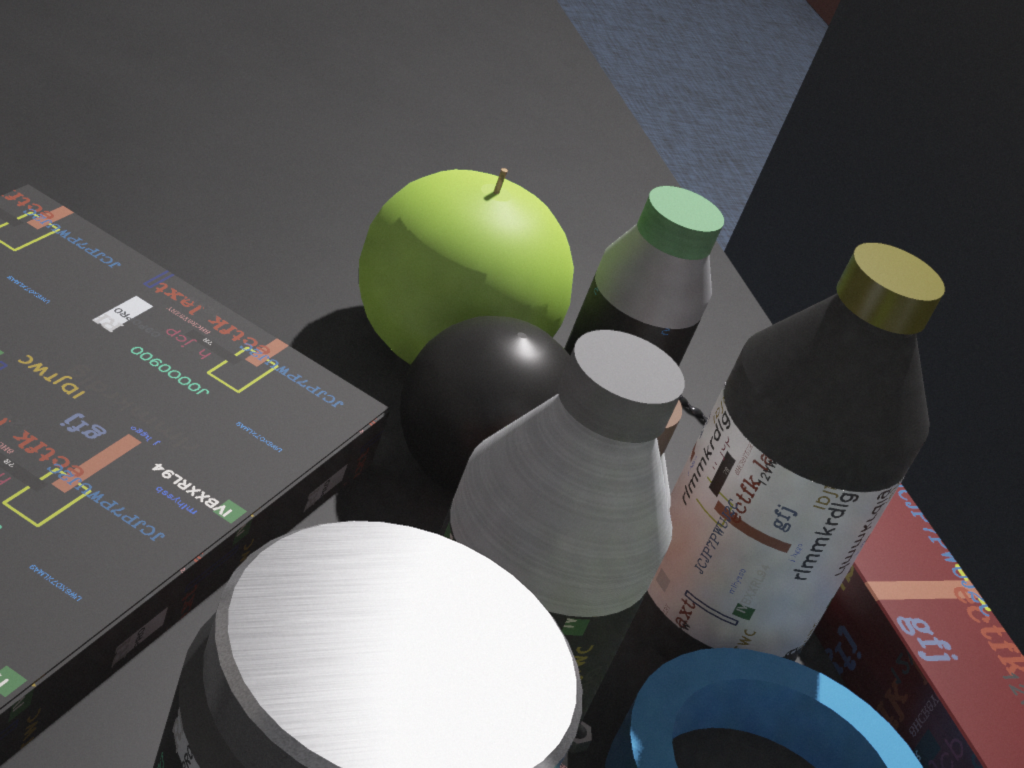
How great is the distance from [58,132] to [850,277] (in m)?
0.371

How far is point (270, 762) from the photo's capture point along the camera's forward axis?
30.0cm

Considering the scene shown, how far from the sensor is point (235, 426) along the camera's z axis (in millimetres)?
562

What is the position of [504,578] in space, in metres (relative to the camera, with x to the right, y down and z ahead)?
(-0.002, 0.040, 0.349)

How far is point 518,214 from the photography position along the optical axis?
2.079 feet

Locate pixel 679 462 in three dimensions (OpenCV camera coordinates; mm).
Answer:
(67, 31, 674)

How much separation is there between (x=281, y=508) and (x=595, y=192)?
0.337 metres

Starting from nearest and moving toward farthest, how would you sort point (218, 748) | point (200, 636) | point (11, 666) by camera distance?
1. point (218, 748)
2. point (200, 636)
3. point (11, 666)

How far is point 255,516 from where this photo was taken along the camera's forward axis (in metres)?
0.532

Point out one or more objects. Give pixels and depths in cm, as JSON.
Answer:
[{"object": "ball", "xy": [474, 389], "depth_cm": 57.2}]

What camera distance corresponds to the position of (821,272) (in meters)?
1.330

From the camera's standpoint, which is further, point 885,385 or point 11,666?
point 885,385

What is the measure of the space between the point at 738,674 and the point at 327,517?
14.9cm

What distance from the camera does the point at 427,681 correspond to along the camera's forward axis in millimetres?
319

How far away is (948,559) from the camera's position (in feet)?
2.022

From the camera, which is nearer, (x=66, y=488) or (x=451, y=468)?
(x=66, y=488)

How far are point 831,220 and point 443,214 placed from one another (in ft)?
2.469

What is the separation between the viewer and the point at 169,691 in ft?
1.633
